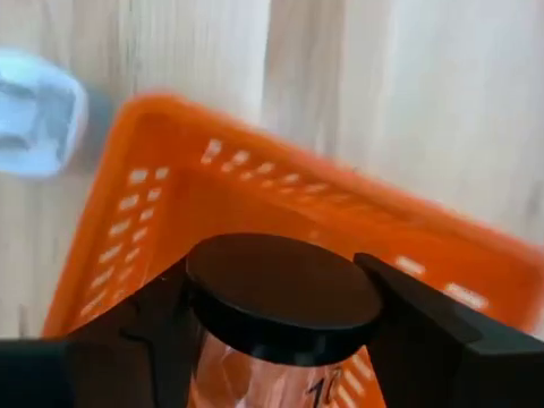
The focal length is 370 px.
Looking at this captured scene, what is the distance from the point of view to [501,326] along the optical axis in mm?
67

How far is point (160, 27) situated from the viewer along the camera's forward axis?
125 millimetres

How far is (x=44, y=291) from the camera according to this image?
13.1cm

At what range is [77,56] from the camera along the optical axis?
0.398ft

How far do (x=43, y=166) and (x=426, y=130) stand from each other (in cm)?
13.4

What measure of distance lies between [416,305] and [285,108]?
87 mm

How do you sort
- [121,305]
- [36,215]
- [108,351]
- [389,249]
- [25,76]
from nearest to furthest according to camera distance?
[108,351]
[121,305]
[25,76]
[36,215]
[389,249]

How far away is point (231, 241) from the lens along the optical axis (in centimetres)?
9.6

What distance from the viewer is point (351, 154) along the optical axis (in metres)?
0.145

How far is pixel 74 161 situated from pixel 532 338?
0.442 ft

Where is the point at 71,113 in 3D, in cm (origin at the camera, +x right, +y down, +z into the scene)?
(-5.3, -2.4, 9.3)

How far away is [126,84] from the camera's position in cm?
12.6

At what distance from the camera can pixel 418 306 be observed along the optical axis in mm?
74

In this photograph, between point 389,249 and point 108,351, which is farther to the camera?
point 389,249

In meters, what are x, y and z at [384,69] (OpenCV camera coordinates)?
(0.042, -0.050, 0.142)

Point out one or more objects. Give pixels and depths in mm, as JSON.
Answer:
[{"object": "orange basket", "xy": [164, 194], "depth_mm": 130}]

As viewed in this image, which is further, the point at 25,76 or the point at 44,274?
the point at 44,274

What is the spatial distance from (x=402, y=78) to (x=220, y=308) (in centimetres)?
11.6
